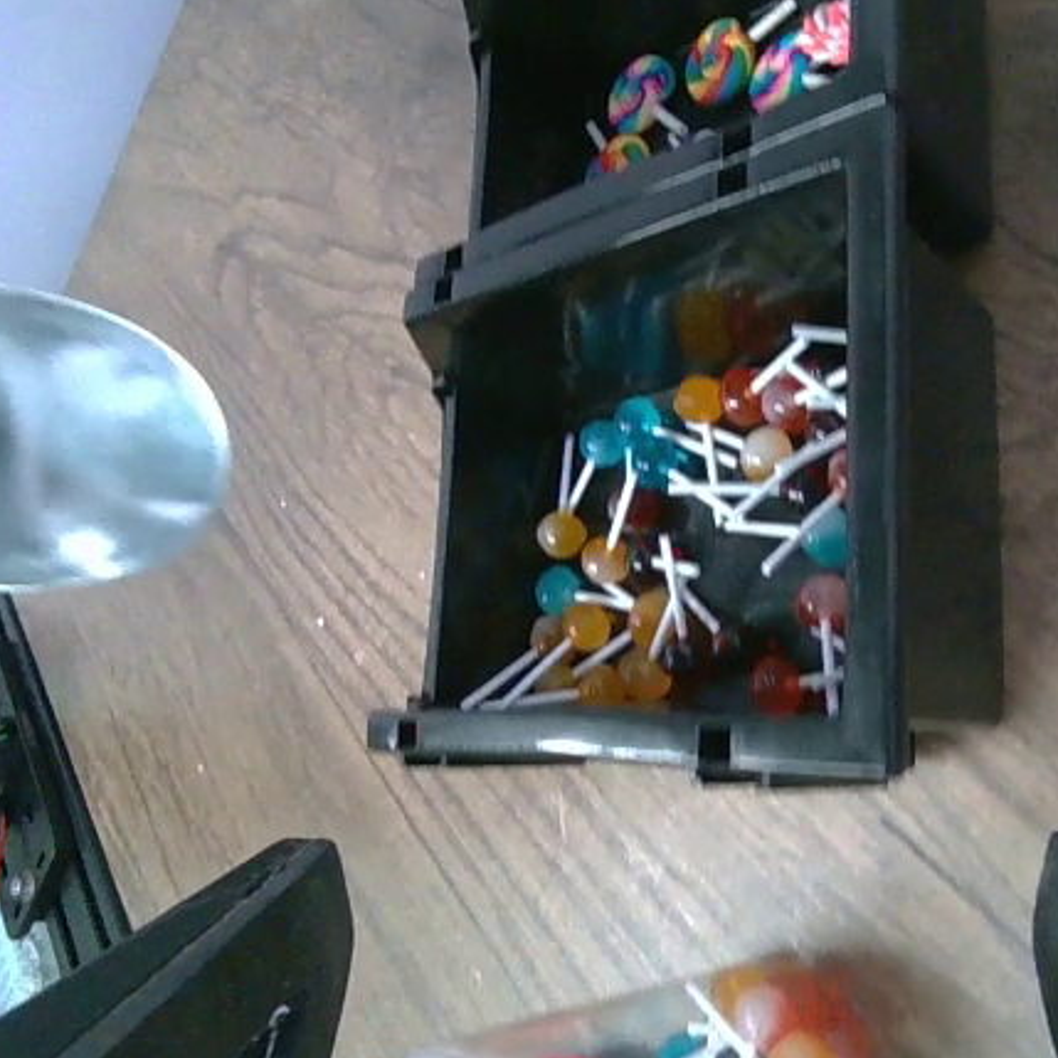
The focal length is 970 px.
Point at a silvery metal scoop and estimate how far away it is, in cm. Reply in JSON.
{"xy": [57, 437], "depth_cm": 18.8}
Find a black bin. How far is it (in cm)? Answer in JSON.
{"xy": [805, 220], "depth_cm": 19.6}
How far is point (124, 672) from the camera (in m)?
0.51
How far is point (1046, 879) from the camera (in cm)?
9.3
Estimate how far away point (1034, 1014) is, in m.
0.20
